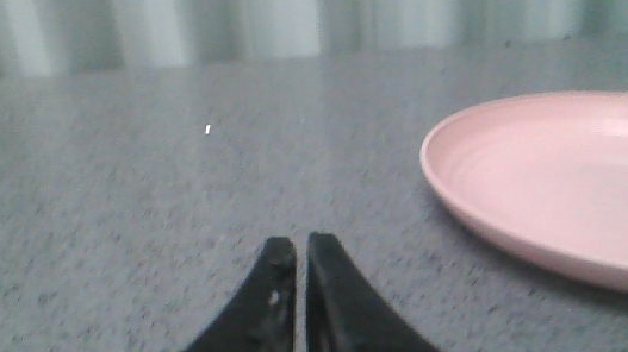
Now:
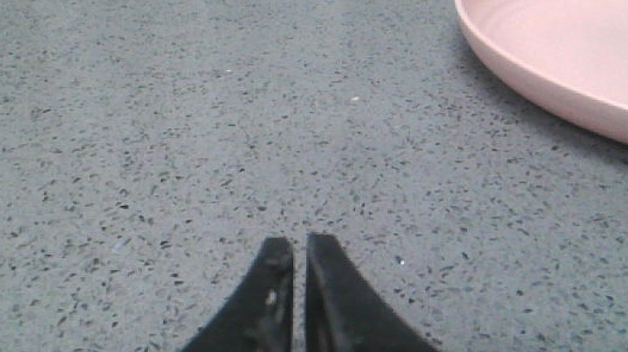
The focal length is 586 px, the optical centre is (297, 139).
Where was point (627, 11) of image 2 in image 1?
[582, 151]
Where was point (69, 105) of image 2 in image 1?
[72, 288]
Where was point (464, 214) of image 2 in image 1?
out of view
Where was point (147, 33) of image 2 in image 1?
[144, 208]
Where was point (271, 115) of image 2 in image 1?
hidden
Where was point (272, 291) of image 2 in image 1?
on the gripper
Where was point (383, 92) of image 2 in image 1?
[366, 248]
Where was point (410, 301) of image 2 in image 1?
out of view
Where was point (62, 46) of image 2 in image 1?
[65, 229]
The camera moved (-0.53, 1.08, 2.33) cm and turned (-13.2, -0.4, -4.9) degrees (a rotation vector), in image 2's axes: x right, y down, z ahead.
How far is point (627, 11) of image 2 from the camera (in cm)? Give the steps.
In image 1: (582, 151)
Lens distortion: small
Without the rotation = (582, 151) rotated by (13.2, 0.4, 4.9) degrees = (596, 39)
Disparity in x = 596 - 627 = -31 px
Pixels from centre = 596 - 297 = 299 px
Depth = (focal length × move right - pixels from centre × move ahead) / disparity = (586 × (-0.53) - 299 × 2.33) / (-31) = (-310.58 - 696.67) / (-31) = -1007.25 / (-31) = 32.5 cm
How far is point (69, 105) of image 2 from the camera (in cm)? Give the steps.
In image 1: (72, 288)
Lens distortion: small
Without the rotation = (72, 288) rotated by (13.2, 0.4, 4.9) degrees = (77, 131)
Disparity in y = 131 - 105 = 26 px
Pixels from centre = 131 - 139 = -8 px
Depth = (focal length × move down - pixels from centre × move ahead) / disparity = (586 × 1.08 - (-8) × 2.33) / 26 = (632.88 - (-18.64)) / 26 = 651.52 / 26 = 25.1 cm
